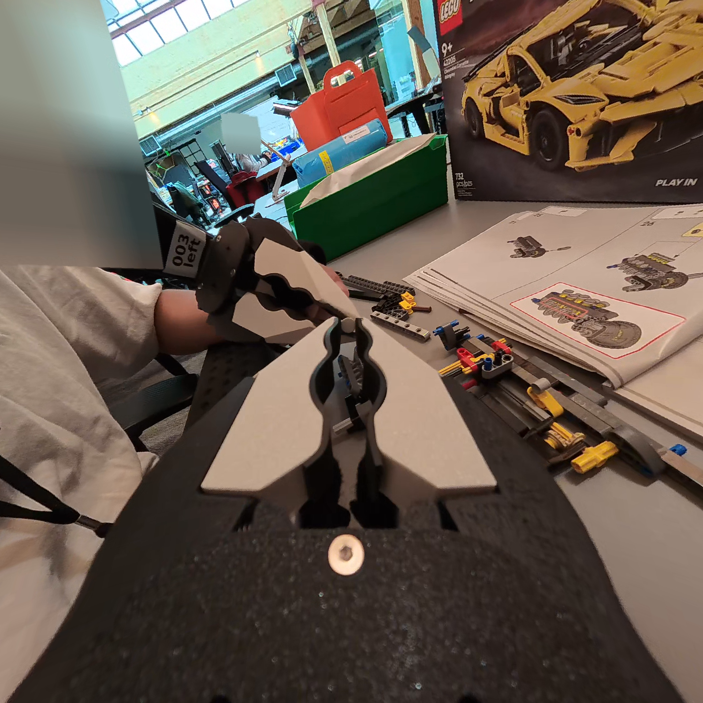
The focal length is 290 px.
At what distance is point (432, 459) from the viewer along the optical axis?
2.75 inches

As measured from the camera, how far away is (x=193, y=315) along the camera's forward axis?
399mm

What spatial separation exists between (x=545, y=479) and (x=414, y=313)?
10.84 inches

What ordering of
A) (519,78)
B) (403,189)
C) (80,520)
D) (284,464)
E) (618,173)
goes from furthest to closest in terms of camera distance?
(403,189) → (519,78) → (618,173) → (80,520) → (284,464)

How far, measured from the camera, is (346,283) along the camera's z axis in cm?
43.9

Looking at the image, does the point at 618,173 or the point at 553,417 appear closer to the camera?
the point at 553,417

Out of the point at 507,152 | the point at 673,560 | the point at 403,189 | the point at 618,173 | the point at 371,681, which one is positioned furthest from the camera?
the point at 403,189

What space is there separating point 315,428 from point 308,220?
0.474 m

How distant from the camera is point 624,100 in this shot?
287mm

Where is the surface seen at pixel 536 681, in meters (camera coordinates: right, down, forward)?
(0.024, 0.042, 0.038)

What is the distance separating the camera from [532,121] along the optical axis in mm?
361

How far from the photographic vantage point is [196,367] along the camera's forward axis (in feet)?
4.629

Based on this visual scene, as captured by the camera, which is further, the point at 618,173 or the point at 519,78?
the point at 519,78

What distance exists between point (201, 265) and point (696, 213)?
412 mm

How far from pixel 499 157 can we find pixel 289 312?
0.428 metres

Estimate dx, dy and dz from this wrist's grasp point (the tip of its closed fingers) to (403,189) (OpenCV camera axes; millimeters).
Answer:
(89, -258, 346)

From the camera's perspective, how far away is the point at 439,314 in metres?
0.312

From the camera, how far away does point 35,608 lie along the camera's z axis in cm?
18.5

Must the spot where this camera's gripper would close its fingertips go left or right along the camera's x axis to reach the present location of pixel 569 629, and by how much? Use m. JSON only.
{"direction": "right", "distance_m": 0.032}

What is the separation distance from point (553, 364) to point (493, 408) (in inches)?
2.47

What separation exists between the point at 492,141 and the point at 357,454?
46.4 centimetres

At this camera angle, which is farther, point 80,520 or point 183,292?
point 183,292

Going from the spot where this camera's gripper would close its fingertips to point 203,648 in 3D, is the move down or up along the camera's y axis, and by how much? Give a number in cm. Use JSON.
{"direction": "down", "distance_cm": 5.6}

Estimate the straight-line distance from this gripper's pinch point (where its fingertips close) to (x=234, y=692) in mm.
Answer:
130

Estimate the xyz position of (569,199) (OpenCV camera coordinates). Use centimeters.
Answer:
(27.9, -19.4, 37.7)

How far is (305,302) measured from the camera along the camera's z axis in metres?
0.222

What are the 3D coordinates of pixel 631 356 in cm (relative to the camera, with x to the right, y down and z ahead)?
(17.8, 0.3, 18.8)
